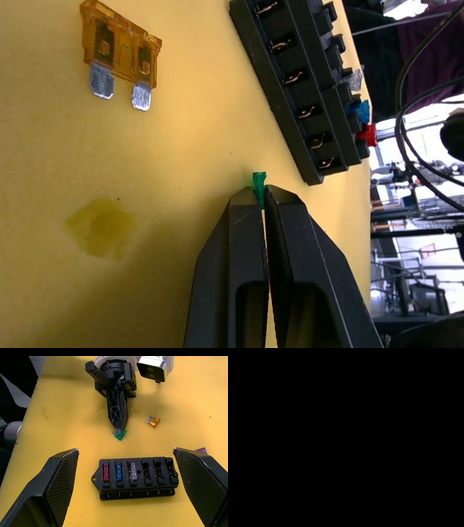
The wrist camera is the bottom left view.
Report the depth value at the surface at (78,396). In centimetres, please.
24.9
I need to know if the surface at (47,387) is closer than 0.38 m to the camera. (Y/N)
Y
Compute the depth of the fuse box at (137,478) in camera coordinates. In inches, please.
6.4
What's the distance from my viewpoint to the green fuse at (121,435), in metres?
0.215
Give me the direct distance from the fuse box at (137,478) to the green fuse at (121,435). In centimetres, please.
7.6
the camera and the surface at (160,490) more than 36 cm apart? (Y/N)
N
